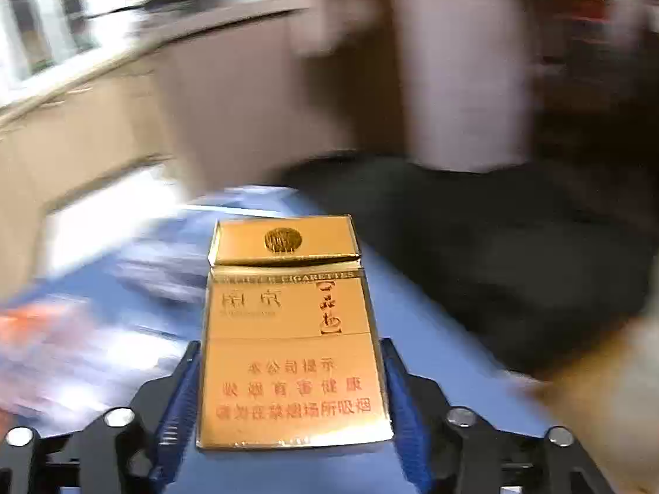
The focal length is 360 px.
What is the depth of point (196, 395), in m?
0.10
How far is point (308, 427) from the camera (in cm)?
9.0
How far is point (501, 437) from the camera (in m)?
0.07
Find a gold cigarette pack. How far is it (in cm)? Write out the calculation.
Pixel: (291, 361)
Opposite edges: (203, 336), (374, 329)
Apparent span = √((374 - 203)² + (336 - 329)²) = 171 px
Actual span ≈ 5.4 cm
Distance = focal length × actual span / apparent span = 360 × 5.4 / 171 = 11.4 cm
